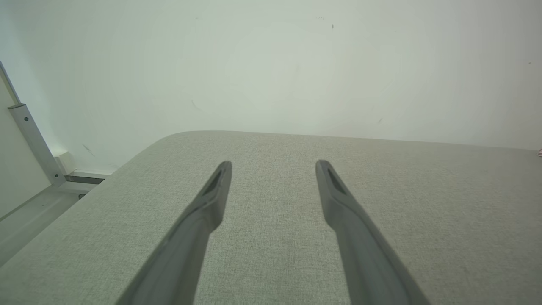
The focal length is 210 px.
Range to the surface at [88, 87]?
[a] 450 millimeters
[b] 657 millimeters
b
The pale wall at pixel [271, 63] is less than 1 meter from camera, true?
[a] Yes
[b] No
a
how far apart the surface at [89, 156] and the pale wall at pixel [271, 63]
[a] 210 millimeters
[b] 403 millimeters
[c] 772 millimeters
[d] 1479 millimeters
c
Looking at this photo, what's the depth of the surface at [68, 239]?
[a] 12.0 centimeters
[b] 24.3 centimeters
b
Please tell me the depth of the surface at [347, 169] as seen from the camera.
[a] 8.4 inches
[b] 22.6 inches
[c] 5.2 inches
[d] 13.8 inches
d
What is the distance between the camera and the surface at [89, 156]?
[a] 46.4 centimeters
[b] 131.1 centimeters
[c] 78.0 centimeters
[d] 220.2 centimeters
c
